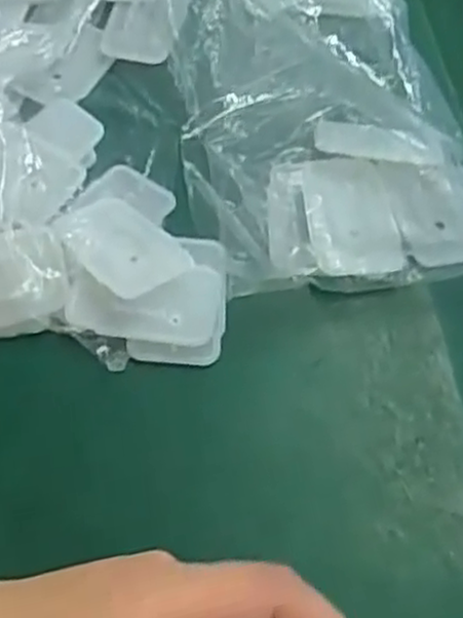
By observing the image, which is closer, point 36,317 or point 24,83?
point 36,317

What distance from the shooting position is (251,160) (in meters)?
0.418

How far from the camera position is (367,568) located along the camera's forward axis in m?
0.334

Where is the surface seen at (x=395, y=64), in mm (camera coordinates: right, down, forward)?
(87, -129, 411)

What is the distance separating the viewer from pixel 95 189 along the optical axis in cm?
40.9

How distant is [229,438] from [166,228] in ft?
0.370

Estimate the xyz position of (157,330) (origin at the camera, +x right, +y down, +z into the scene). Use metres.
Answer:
(-0.034, 0.010, 0.366)

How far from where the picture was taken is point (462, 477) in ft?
1.138

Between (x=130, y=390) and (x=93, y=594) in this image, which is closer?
(x=93, y=594)

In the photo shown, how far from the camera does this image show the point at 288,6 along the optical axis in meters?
0.449

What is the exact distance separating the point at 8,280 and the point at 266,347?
126mm

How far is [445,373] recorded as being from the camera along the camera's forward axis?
370mm

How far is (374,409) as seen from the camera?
360 millimetres

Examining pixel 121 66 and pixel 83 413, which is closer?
pixel 83 413

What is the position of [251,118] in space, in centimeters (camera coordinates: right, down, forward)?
(1.1, -10.5, 42.9)

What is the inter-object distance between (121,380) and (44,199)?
0.322 ft

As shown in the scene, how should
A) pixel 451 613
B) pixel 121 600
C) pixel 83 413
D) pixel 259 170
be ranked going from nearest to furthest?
pixel 121 600, pixel 451 613, pixel 83 413, pixel 259 170

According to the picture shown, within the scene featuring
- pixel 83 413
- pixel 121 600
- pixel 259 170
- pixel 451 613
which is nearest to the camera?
pixel 121 600

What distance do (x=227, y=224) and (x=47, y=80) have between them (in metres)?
0.138

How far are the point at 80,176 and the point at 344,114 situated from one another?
14.5cm

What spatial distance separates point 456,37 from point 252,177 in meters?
0.177

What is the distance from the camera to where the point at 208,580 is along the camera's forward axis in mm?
237

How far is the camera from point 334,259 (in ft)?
1.232
